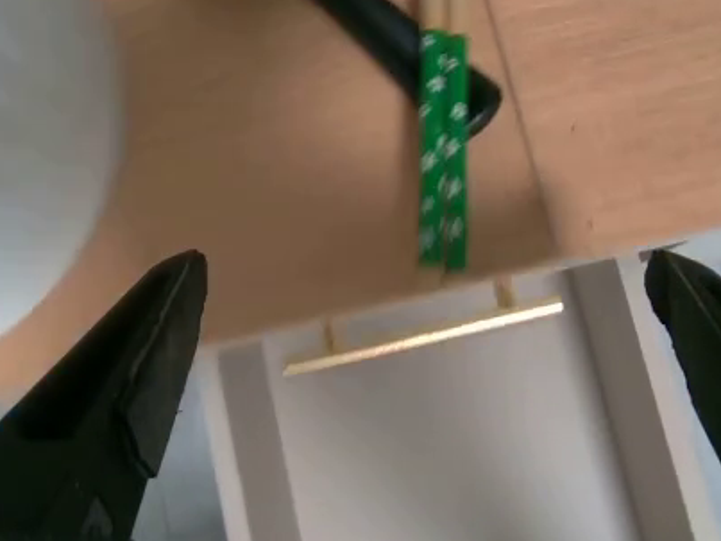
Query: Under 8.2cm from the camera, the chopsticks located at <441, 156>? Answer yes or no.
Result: No.
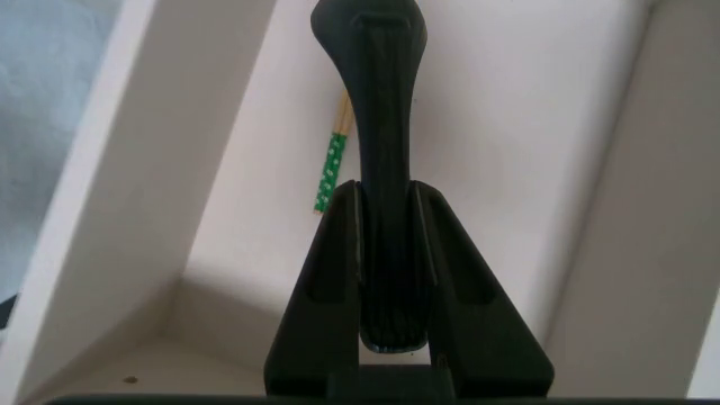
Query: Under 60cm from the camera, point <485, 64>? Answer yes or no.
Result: Yes.
